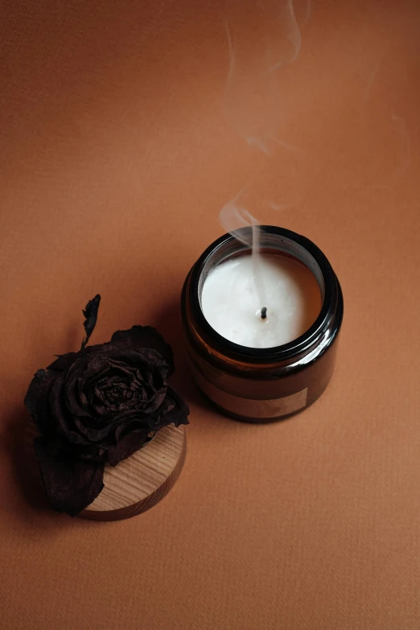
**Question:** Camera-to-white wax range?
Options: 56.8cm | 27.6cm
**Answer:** 56.8cm

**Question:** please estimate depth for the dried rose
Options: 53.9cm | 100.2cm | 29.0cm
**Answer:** 53.9cm

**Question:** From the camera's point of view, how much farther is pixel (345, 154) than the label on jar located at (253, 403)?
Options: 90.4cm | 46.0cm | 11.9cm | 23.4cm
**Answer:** 11.9cm

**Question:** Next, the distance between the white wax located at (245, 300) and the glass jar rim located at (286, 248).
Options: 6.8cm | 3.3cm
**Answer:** 3.3cm

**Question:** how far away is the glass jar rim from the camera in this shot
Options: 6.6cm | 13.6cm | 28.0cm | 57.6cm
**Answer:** 57.6cm

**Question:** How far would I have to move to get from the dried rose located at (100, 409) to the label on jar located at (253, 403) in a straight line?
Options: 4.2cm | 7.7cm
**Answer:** 7.7cm

